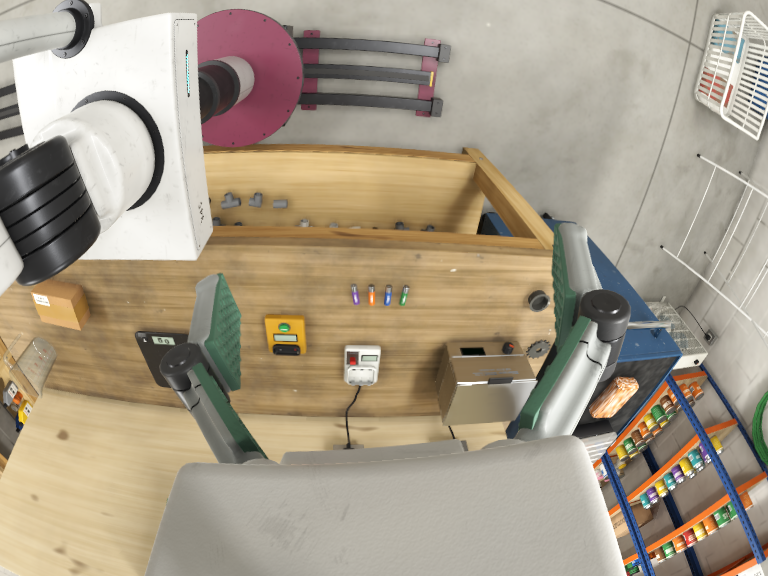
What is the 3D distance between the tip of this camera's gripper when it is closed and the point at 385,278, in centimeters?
64.9

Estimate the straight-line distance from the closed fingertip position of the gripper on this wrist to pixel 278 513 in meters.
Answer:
0.115

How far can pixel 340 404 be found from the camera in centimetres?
106.6

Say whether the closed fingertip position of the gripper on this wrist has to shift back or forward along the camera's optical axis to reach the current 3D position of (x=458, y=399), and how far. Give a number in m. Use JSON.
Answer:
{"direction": "forward", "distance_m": 0.691}

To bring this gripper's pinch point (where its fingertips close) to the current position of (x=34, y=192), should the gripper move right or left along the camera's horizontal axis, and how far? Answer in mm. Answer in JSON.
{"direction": "left", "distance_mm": 340}

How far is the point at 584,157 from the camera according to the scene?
156.0cm

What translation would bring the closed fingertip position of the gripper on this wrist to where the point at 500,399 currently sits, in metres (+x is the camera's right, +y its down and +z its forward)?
(0.276, 0.272, 0.710)

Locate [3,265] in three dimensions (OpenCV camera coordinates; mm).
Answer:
(-365, -22, 243)

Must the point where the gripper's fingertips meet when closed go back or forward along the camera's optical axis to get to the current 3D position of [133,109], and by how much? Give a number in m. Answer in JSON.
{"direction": "forward", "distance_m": 0.256}

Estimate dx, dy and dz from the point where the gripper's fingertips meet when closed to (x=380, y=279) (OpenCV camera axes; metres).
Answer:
(-0.009, -0.011, 0.649)

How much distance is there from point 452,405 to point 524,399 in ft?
0.610

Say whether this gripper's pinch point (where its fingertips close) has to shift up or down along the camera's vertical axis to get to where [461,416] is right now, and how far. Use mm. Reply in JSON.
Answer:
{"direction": "down", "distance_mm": 320}

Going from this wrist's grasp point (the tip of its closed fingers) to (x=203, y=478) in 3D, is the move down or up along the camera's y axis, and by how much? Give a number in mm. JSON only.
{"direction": "down", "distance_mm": 42}

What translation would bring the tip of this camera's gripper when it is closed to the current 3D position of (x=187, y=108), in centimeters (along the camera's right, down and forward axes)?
(-28.2, -25.0, 30.6)

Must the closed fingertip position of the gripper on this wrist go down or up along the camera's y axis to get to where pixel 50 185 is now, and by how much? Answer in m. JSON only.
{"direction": "up", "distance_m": 0.094}

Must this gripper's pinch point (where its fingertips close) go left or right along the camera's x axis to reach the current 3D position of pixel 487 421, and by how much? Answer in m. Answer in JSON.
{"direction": "right", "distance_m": 0.263}

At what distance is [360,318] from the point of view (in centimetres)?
87.0

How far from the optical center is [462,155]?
1.416 metres

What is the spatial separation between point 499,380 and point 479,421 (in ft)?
0.548
